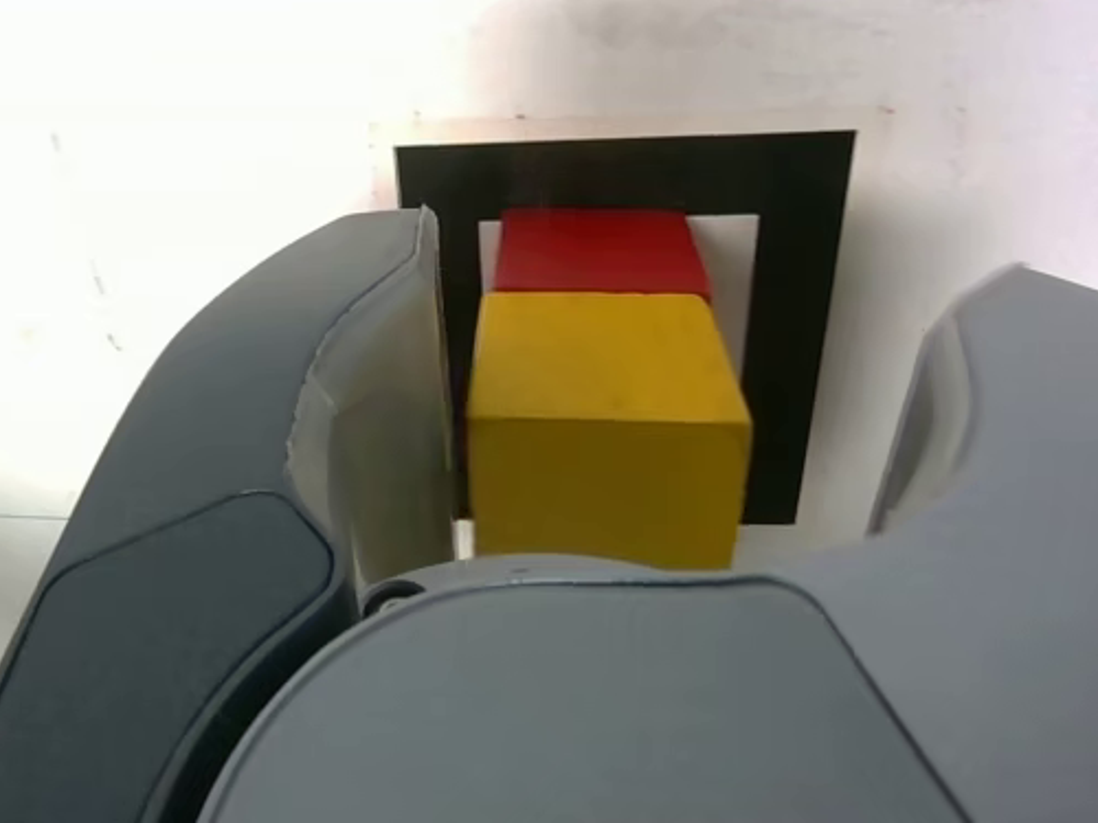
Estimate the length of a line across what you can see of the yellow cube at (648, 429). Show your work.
Real span ≈ 4.0 cm
Edge pixels: (468, 426), (749, 432)
Apparent span = √((749 - 468)² + (432 - 426)²) = 281 px
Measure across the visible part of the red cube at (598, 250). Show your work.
Real span ≈ 4.0 cm
Edge pixels: (498, 246), (700, 256)
Apparent span = √((700 - 498)² + (256 - 246)²) = 202 px
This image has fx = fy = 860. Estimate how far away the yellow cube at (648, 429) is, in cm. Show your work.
Distance from the camera = focal length × real span / apparent span = 860 × 4.0 / 281 = 12.2 cm
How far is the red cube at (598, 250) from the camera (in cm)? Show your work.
Distance from the camera = focal length × real span / apparent span = 860 × 4.0 / 202 = 17.0 cm
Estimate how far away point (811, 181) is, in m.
0.182
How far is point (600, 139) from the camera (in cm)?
18.3
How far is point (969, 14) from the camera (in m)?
0.164
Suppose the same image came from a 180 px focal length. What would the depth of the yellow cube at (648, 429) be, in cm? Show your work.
Distance from the camera = focal length × real span / apparent span = 180 × 4.0 / 281 = 2.6 cm
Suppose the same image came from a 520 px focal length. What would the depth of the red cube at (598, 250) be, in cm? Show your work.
Distance from the camera = focal length × real span / apparent span = 520 × 4.0 / 202 = 10.3 cm
